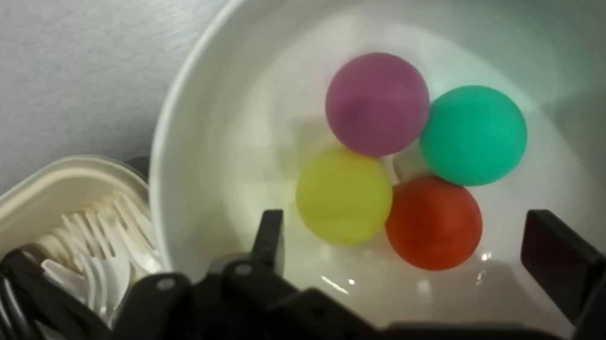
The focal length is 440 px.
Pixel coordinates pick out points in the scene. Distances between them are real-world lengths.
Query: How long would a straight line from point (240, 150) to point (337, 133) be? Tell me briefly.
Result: Going straight from point (240, 150) to point (337, 133) covers 4.2 cm.
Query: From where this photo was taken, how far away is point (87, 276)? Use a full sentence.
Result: In this image, the depth of point (87, 276) is roughly 22.3 cm.
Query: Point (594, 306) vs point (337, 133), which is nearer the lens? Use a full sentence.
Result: Comparing how far point (594, 306) and point (337, 133) are from the camera, the nearer is point (594, 306).
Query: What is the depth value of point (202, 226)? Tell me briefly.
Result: The range from the camera to point (202, 226) is 17.0 cm.
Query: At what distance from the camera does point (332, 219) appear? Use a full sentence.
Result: Relative to the camera, point (332, 219) sits at a depth of 17.7 cm.
